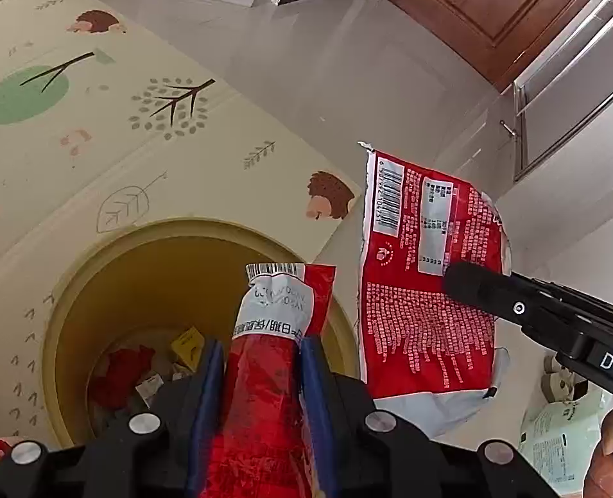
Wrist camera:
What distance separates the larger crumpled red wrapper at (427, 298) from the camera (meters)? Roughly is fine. 0.17 meters
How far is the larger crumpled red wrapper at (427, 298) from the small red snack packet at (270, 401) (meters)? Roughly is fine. 0.09 meters
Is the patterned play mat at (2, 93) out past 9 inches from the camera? yes
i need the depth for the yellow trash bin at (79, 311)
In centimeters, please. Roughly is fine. 30 centimeters
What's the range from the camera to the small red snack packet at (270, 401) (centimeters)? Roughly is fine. 11 centimeters
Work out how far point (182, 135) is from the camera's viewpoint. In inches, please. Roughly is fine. 29 inches
